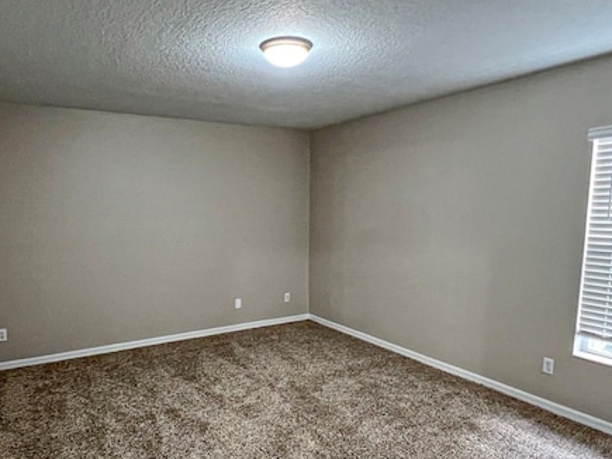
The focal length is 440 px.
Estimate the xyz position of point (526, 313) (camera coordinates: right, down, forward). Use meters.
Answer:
(1.65, 0.64, 3.42)

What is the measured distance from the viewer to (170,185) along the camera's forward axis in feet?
15.4

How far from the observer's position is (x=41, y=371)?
12.4 ft

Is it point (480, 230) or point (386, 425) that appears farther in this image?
point (480, 230)

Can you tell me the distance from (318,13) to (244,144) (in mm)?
3066

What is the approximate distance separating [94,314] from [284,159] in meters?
2.81

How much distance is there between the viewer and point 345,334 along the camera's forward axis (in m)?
5.11

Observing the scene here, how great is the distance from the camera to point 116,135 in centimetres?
437

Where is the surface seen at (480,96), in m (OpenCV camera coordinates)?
(1.37, -1.04, 3.73)

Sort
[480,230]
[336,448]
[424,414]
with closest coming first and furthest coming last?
[336,448] < [424,414] < [480,230]

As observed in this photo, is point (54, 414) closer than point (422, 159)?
Yes

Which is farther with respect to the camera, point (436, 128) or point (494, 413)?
point (436, 128)

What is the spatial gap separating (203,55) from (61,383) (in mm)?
2875

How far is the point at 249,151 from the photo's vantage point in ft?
17.2

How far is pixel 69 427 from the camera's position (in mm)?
2809

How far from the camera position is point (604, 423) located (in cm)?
299

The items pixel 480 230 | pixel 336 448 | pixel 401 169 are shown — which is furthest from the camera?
pixel 401 169

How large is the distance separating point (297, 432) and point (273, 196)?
315 centimetres

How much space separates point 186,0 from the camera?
2.06 m

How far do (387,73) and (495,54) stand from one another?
684mm

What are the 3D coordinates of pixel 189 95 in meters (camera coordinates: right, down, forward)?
(-0.98, -1.11, 3.73)

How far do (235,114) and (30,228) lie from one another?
226 centimetres

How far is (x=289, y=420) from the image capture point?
3.01m
